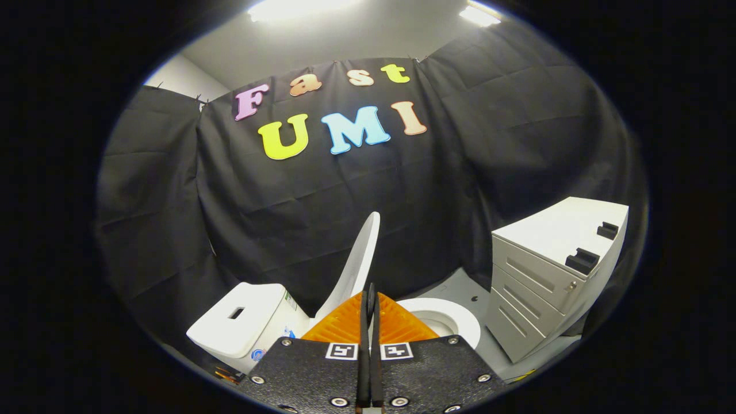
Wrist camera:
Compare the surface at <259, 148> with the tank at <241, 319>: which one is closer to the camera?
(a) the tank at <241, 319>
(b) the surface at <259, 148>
(a)
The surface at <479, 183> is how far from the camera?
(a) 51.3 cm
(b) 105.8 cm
(b)
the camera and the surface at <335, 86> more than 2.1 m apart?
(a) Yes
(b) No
(b)
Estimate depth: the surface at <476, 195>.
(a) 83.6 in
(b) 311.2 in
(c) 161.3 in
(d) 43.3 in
(d)
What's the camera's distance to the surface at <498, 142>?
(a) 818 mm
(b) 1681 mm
(a)
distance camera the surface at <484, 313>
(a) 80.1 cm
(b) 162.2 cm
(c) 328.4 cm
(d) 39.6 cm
(a)
